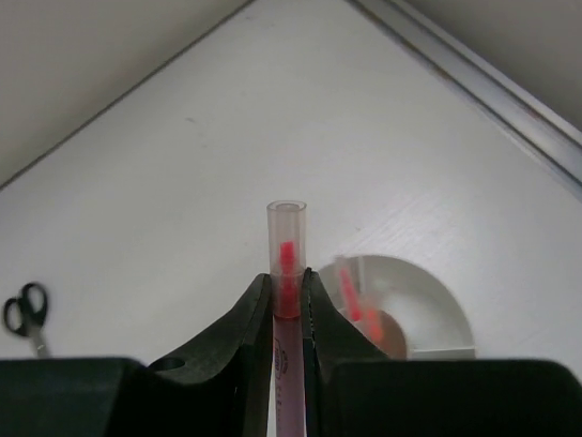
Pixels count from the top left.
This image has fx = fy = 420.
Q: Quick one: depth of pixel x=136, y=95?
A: The depth is 24.4 in.
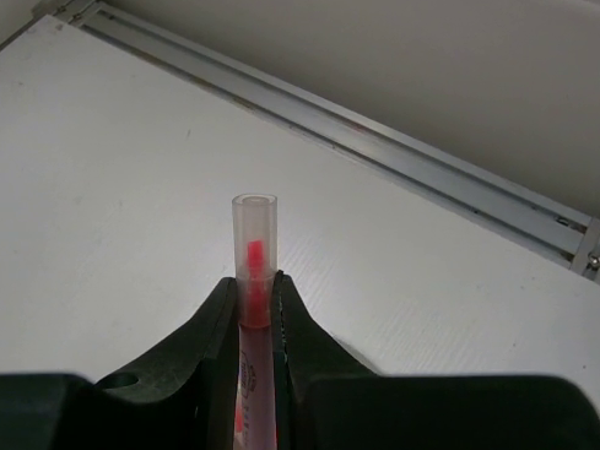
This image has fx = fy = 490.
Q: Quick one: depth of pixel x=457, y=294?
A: The depth is 14.4 in.
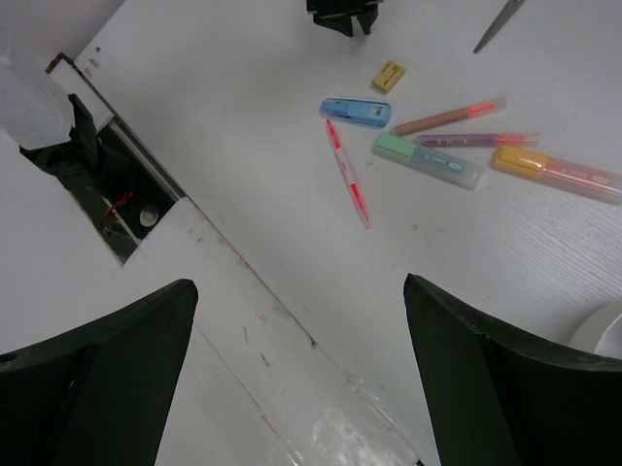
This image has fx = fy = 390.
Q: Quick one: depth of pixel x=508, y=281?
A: The depth is 14.2 in.
